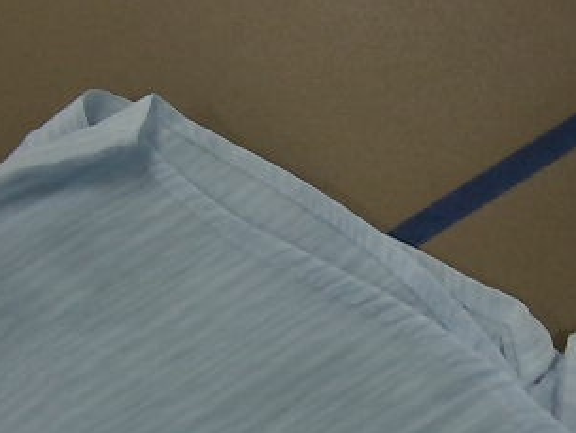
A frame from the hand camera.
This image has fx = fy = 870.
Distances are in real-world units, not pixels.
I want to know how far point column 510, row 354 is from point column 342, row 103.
105 millimetres

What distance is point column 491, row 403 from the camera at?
275 millimetres

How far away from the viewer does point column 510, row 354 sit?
279 millimetres

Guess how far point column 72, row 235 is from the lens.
310 millimetres

